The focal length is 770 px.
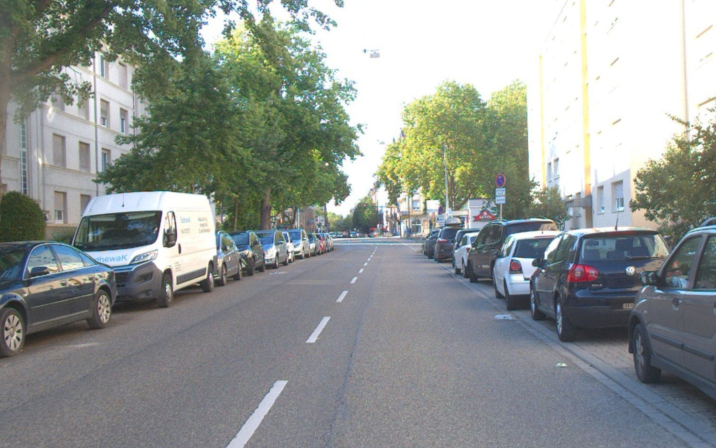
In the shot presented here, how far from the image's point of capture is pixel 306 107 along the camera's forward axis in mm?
59091

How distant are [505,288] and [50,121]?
112ft

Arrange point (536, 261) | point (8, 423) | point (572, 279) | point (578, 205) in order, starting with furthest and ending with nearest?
point (578, 205) → point (536, 261) → point (572, 279) → point (8, 423)

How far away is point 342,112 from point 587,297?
171 feet

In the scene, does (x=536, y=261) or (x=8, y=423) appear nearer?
(x=8, y=423)

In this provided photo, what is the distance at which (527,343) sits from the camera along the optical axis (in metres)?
10.2

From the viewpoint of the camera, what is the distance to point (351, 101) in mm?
64199

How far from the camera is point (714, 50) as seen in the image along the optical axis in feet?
96.7

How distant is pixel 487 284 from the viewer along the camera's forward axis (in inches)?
831

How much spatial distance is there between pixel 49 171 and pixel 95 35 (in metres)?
23.4

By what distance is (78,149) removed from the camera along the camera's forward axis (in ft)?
152

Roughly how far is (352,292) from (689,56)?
21.8 m

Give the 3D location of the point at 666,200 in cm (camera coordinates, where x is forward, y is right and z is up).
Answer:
(2888, 1177, 87)

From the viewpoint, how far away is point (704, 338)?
5818 millimetres

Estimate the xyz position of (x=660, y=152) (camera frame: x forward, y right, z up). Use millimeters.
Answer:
(33199, 13299, 3008)

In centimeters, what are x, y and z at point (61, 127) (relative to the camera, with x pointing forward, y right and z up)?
(4408, -1651, 509)

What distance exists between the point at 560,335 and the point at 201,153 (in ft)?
95.3

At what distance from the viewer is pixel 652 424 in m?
5.90

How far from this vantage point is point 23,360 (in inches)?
367

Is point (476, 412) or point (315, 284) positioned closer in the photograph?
point (476, 412)

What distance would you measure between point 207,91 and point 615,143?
778 inches

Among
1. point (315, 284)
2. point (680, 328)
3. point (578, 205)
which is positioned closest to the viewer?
point (680, 328)
